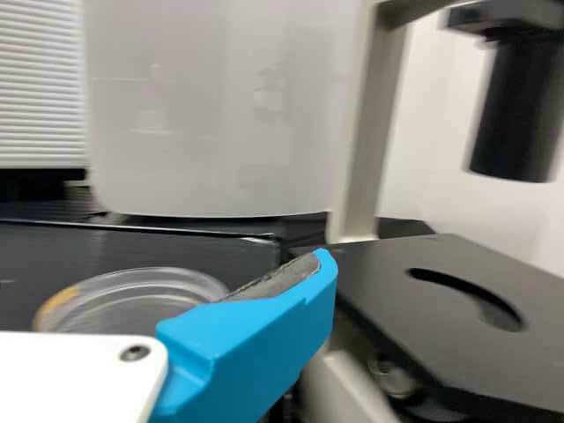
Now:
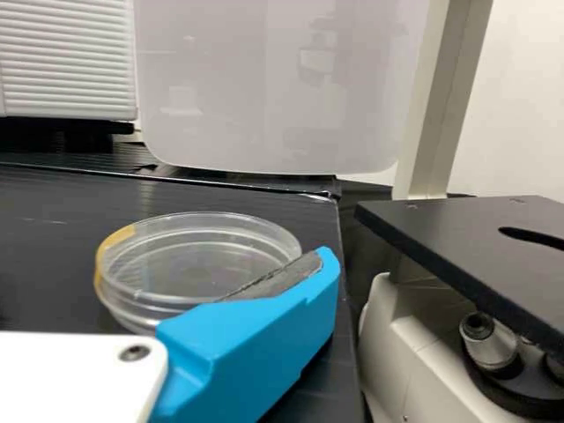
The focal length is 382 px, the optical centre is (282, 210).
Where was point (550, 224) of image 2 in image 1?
[456, 262]
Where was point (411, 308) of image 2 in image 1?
[342, 342]
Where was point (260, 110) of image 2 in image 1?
[209, 159]
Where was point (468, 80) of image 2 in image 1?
[383, 139]
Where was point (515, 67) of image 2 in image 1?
[447, 109]
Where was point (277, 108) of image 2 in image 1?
[225, 157]
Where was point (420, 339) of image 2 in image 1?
[347, 372]
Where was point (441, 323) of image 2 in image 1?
[367, 355]
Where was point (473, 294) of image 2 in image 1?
[370, 335]
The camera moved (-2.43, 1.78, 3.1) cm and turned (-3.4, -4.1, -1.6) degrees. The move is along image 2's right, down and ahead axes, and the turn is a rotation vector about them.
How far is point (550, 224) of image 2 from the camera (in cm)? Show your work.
In image 1: (456, 262)
Lens distortion: small
With the camera's turn undone = (456, 262) rotated by (3.4, 4.1, 1.6) degrees = (488, 246)
Parallax in x = 488 − 550 = -62 px
Pixels from centre = 488 − 282 = 206 px
Depth = (focal length × move right − pixels from centre × move ahead) / parallax = (382 × (-2.43) − 206 × 3.1) / (-62) = (-928.26 − 638.6) / (-62) = -1566.86 / (-62) = 25.3 cm
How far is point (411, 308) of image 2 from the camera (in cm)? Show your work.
In image 1: (342, 342)
Lens distortion: small
With the camera's turn undone = (342, 342) rotated by (3.4, 4.1, 1.6) degrees = (366, 321)
Parallax in x = 366 − 411 = -45 px
Pixels from centre = 366 − 282 = 84 px
Depth = (focal length × move right − pixels from centre × move ahead) / parallax = (382 × (-2.43) − 84 × 3.1) / (-45) = (-928.26 − 260.4) / (-45) = -1188.66 / (-45) = 26.4 cm
